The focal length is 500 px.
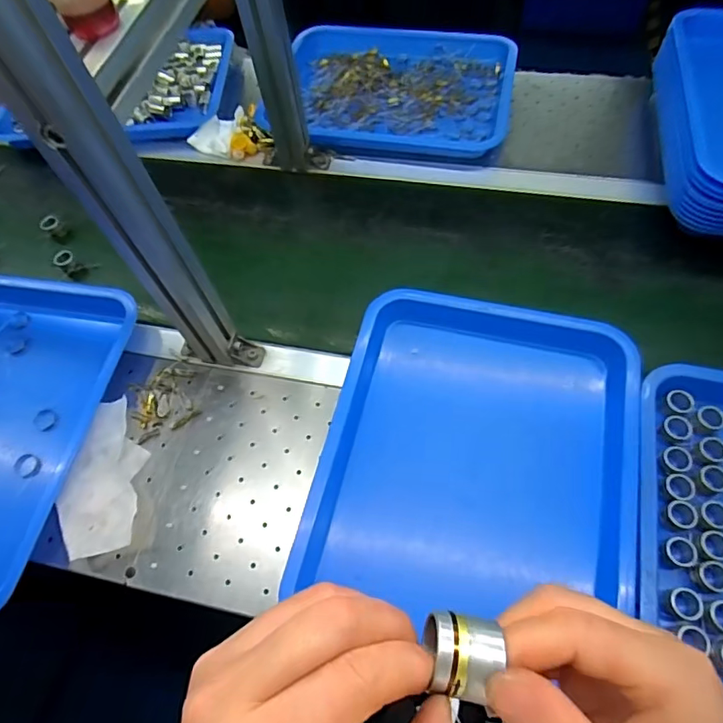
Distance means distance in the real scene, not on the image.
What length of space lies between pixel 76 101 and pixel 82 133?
2.0 centimetres

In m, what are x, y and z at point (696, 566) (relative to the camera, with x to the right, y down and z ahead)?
(0.297, 0.181, 0.442)

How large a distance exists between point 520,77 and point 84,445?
0.86 m

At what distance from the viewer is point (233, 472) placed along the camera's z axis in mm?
534

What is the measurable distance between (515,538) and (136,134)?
2.478 ft

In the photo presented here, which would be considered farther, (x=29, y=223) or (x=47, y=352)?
(x=29, y=223)

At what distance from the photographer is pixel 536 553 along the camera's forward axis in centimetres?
46.7

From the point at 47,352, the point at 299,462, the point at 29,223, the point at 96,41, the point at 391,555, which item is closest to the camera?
the point at 96,41

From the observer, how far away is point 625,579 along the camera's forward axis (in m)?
0.43

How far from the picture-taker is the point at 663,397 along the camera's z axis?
0.52 metres

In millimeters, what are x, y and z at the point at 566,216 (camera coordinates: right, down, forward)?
(275, -195, 672)

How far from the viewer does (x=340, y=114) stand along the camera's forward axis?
78.7cm

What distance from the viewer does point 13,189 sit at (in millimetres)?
794

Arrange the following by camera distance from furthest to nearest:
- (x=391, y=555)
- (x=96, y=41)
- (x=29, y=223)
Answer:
(x=29, y=223) > (x=391, y=555) > (x=96, y=41)

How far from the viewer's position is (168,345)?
2.111 feet

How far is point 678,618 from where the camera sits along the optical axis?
1.396 feet

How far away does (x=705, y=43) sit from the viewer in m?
0.81

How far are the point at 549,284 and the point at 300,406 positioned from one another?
35.0 centimetres

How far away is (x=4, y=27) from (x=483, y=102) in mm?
690

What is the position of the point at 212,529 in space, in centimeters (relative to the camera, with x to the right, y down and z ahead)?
(-15.2, 17.2, 51.0)

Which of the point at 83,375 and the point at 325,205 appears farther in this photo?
the point at 325,205

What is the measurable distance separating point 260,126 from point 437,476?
59.0 cm

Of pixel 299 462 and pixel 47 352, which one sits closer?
pixel 299 462
